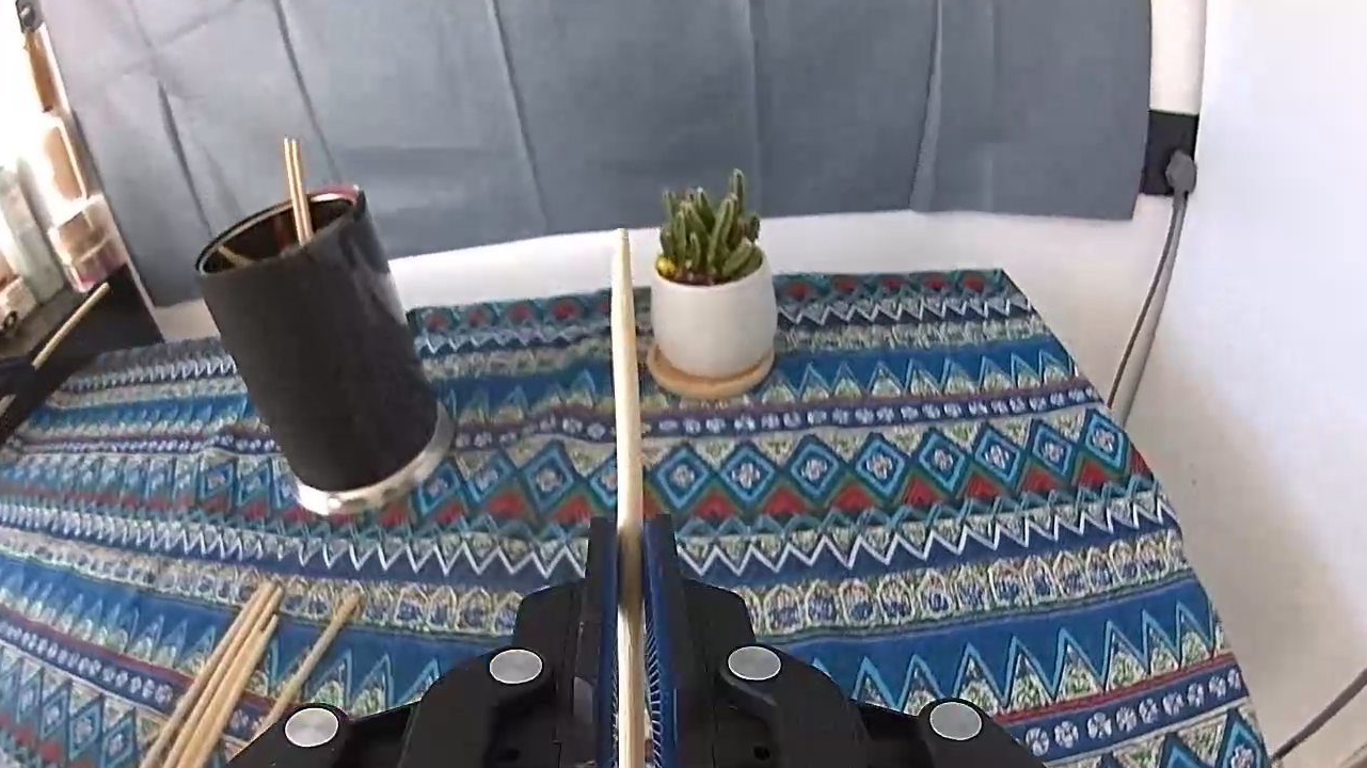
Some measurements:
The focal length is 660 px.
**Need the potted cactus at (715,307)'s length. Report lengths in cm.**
Estimated 11.0 centimeters.

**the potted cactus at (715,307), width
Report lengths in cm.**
Looks like 6.7 centimeters.

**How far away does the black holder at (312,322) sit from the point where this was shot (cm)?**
It's 30.9 centimeters away.

